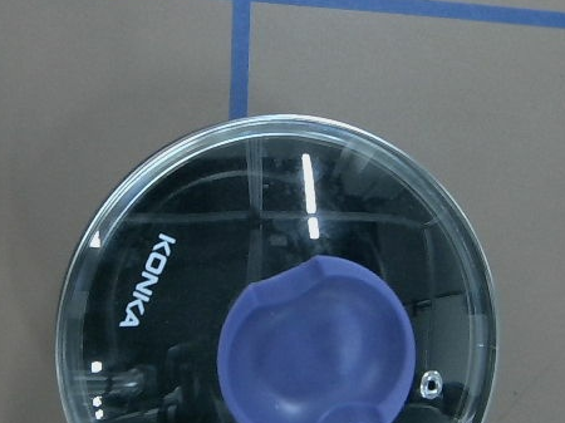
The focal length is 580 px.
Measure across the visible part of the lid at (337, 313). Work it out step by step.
Actual size ≈ 17.4 cm
Opposite edges: (59, 313), (494, 313)
Size in pixels = 494 − 59 = 435 px
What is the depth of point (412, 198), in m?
0.25
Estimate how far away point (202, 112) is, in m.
0.32
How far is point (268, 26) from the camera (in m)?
0.33
